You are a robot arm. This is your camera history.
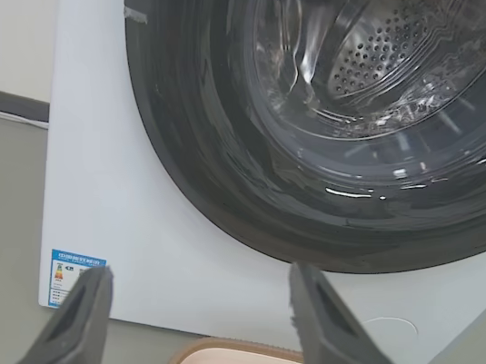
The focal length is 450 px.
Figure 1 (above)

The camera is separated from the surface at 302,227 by 0.49 m.
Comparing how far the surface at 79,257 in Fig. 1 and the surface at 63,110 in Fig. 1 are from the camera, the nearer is the surface at 63,110 in Fig. 1.
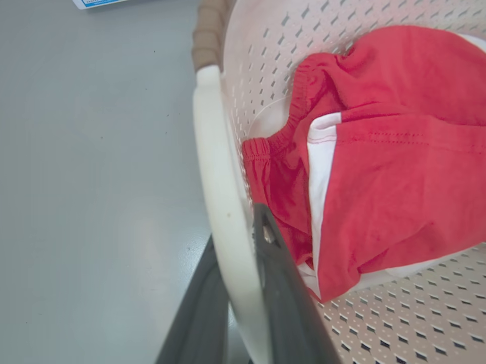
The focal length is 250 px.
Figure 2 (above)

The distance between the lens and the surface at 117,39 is 0.41 m.
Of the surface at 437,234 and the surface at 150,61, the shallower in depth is the surface at 437,234.
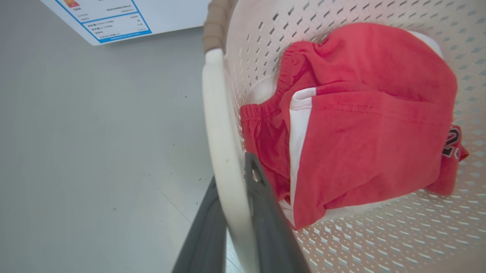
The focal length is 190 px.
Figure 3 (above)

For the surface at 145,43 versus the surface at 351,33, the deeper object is the surface at 145,43.
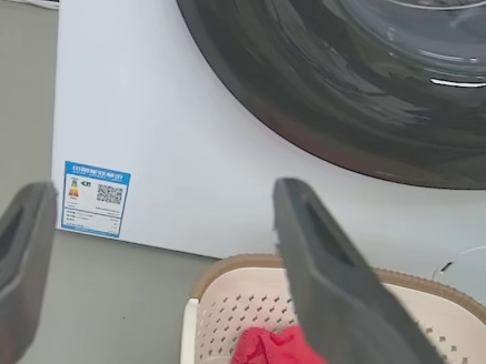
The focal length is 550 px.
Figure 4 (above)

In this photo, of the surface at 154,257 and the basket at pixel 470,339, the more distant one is the surface at 154,257.
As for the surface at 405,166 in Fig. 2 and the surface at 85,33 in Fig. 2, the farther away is the surface at 85,33 in Fig. 2.
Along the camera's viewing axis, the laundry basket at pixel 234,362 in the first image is 0.50 m out.
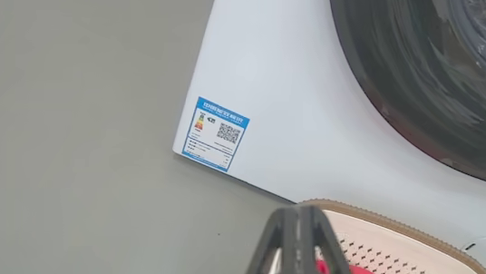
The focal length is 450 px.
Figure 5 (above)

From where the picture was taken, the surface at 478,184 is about 0.52 m away.
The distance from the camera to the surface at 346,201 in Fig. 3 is 0.17 m.
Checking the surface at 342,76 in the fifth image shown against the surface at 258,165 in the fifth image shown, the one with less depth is the surface at 342,76 in the fifth image shown.
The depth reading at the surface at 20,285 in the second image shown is 0.35 m.
